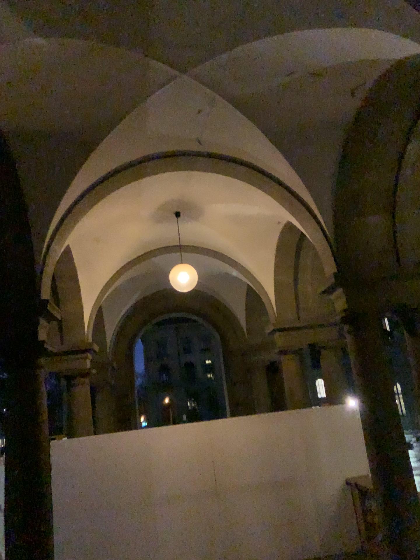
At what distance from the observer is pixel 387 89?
4105mm

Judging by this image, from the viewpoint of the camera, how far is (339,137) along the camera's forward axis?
4762 mm

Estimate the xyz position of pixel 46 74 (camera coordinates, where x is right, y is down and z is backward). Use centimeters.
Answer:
(-127, -156, -364)

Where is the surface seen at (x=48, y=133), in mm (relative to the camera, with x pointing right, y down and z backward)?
(-1477, -1290, -4277)

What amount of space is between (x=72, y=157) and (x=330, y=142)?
265 centimetres

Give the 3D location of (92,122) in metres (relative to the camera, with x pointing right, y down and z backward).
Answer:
(-1.11, -1.44, -4.42)

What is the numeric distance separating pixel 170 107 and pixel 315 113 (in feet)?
4.59

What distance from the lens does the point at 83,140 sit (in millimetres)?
4602

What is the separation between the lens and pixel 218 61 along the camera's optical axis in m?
3.97

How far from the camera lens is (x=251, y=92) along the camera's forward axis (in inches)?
170

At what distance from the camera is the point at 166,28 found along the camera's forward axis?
3.56 metres

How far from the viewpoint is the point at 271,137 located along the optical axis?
16.4 feet

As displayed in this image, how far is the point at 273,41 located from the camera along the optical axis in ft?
12.2

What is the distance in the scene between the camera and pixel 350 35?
11.4 ft
